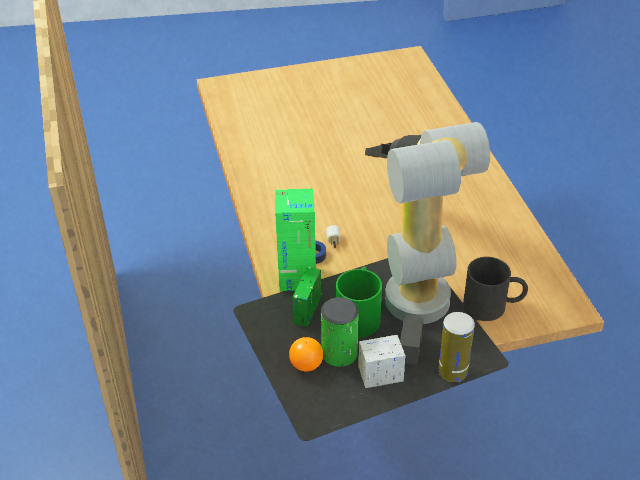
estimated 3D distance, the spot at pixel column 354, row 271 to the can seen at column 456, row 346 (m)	0.26
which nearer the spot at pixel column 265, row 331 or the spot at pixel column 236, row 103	spot at pixel column 265, row 331
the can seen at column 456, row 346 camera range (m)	1.65
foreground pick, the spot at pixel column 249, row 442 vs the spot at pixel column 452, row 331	spot at pixel column 452, row 331
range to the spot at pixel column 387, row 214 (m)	2.07
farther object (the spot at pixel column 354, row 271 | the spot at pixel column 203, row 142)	spot at pixel column 203, row 142
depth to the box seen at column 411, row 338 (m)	1.74
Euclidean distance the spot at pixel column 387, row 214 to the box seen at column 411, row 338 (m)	0.41
